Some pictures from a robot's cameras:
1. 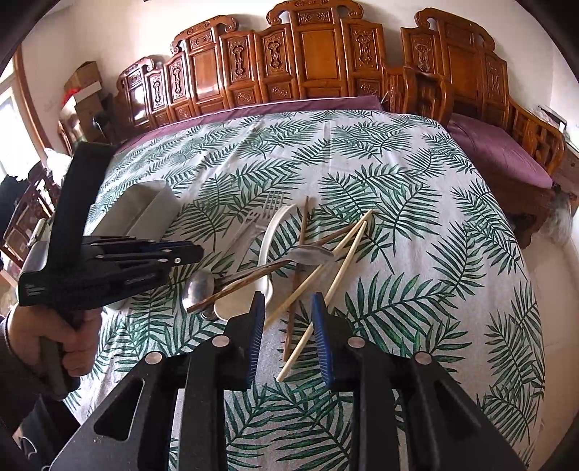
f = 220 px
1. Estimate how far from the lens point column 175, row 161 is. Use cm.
Roughly 47.5 cm
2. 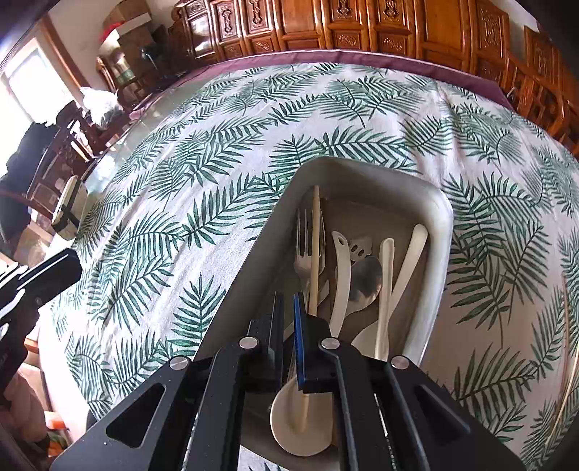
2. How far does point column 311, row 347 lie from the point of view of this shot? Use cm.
Roughly 7.8 cm
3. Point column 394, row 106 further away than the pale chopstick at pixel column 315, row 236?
Yes
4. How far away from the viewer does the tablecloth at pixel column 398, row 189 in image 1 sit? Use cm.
Roughly 28.3 cm
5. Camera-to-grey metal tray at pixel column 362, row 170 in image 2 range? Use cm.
Roughly 16.2 cm
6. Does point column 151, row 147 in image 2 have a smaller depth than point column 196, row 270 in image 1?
No
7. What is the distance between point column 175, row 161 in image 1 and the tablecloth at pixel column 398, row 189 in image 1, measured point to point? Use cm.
Roughly 49.2 cm
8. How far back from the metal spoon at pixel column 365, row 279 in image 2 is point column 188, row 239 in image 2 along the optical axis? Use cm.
Roughly 7.6 cm
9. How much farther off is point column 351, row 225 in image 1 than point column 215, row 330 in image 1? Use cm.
Roughly 5.5 cm
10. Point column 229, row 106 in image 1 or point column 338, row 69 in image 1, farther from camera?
Point column 229, row 106 in image 1
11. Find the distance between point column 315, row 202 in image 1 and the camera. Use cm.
Roughly 29.0 cm
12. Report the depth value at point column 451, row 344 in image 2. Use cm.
Roughly 12.9 cm
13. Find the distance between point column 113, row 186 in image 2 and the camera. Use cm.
Roughly 35.8 cm
